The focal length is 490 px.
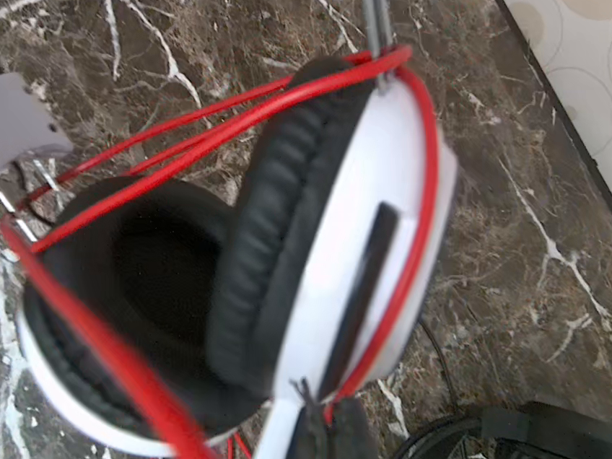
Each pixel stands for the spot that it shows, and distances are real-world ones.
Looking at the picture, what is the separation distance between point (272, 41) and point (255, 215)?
0.357m

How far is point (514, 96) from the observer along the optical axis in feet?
1.644

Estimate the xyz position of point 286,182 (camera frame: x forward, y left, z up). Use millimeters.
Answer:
(116, 4, 11)

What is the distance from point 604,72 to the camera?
0.488 metres

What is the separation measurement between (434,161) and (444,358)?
1.139ft

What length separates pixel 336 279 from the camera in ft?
0.382

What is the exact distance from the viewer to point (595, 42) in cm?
48.2

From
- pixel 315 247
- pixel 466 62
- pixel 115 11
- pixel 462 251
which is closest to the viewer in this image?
pixel 315 247

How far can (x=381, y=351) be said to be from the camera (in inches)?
5.06

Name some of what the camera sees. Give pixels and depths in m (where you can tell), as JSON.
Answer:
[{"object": "red cord", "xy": [164, 396]}, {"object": "white cup", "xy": [359, 185], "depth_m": 0.112}]

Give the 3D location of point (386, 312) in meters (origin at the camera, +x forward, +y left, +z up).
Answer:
(0.121, -0.020, -0.018)

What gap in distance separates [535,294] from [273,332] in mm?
412

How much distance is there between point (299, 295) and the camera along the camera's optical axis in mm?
120

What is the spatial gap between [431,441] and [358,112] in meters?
0.323

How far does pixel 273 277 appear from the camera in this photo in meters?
0.120

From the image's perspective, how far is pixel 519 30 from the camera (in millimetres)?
524

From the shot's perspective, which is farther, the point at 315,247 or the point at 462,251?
the point at 462,251

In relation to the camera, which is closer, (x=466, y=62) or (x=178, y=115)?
(x=178, y=115)
